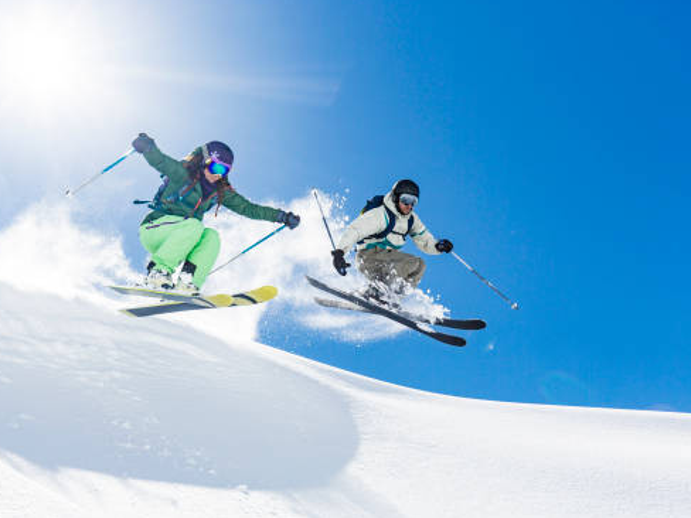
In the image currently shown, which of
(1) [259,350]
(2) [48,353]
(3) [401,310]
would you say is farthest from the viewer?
(1) [259,350]

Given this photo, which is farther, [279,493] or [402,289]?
[402,289]

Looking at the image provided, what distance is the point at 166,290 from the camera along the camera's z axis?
8.13 meters

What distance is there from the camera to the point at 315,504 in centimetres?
535

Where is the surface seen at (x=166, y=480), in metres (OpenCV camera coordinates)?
(-1.58, 1.96, 5.11)

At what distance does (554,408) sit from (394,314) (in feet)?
20.5

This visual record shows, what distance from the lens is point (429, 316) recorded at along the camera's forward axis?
392 inches

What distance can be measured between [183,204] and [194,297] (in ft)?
4.57

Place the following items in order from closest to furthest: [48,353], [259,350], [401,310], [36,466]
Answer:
[36,466], [48,353], [401,310], [259,350]

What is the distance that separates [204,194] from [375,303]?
3.41 meters

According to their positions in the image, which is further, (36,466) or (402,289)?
(402,289)

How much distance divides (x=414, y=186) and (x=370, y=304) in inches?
85.0

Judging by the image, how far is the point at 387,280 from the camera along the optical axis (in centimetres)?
994

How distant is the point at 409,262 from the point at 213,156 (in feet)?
12.4

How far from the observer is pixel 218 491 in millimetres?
5091

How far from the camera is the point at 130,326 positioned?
32.9ft

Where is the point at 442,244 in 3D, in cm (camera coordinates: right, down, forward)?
(175, -27, 1020)

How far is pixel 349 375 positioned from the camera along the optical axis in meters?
13.7

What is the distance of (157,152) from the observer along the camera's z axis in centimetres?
792

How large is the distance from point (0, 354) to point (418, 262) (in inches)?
248

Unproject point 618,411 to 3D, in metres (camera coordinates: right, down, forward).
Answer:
(6.77, 3.78, 13.75)

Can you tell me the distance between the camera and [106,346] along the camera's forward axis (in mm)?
8614
